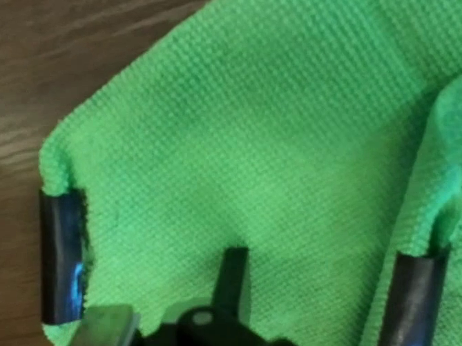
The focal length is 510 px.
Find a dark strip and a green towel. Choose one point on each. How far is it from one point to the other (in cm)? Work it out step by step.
Dark strip: pixel (62, 216), depth ≈ 15.3 cm
Green towel: pixel (393, 106), depth ≈ 14.2 cm
Difference across the image ≈ 10.3 cm
Depth difference = 15.3 - 14.2 = 1.1 cm
Total distance = √(difference across the image² + depth difference²) = √(10.3² + 1.1²) = 10.4 cm
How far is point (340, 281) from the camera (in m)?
0.169
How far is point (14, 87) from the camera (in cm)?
14.5
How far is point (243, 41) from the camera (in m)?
0.134
